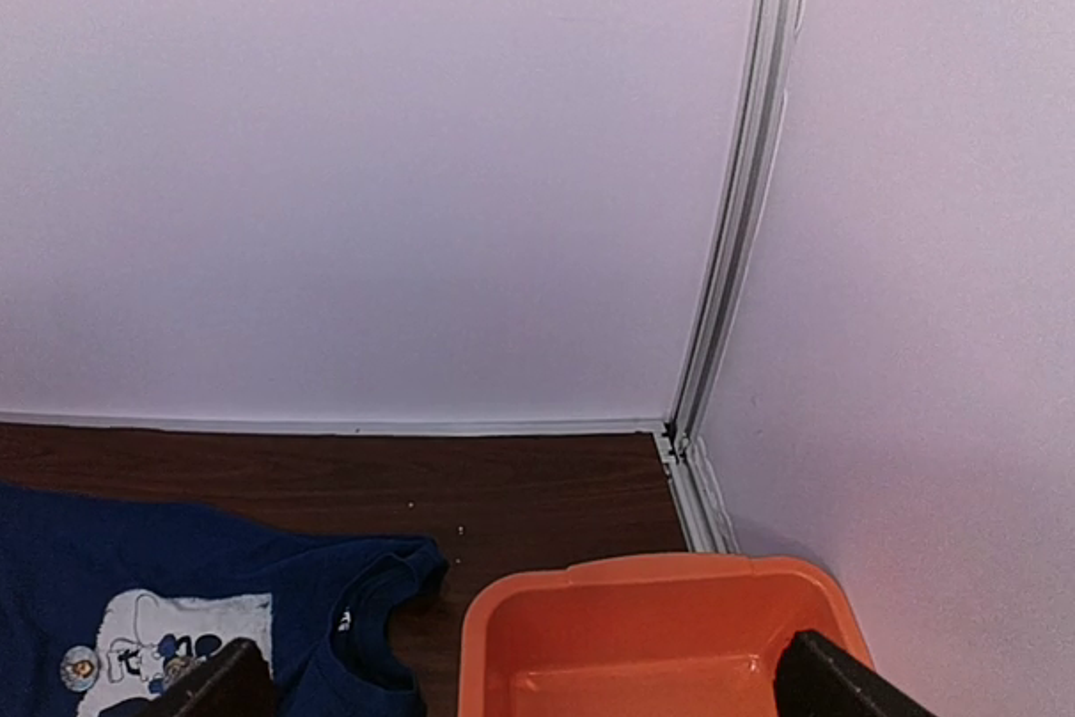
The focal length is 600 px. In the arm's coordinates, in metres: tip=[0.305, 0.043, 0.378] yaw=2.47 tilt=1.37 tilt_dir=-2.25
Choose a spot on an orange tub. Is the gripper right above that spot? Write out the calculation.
Orange tub: pixel (623, 671)
Going straight down, the gripper lands: below the picture
Gap right in the picture ≈ 0.093 m
Gap up in the picture ≈ 0.167 m
Picture right, in the arm's axes = (cos(yaw), sin(yaw)) = (cos(2.47), sin(2.47)) = (-0.783, 0.622)
Picture up, in the arm's axes = (-sin(yaw), cos(yaw)) = (-0.622, -0.783)
Move = gap right × picture right + gap up × picture up = 0.093 × (-0.783, 0.622) + 0.167 × (-0.622, -0.783) = (-0.177, -0.073) m
New position = tip + move = (0.305, 0.043) + (-0.177, -0.073) = (0.128, -0.030) m
Distance to move = √((-0.177)² + (-0.073)²) = 0.191 m
Lined up (within 0.02 m)? 0.191 ≥ 0.02, so no
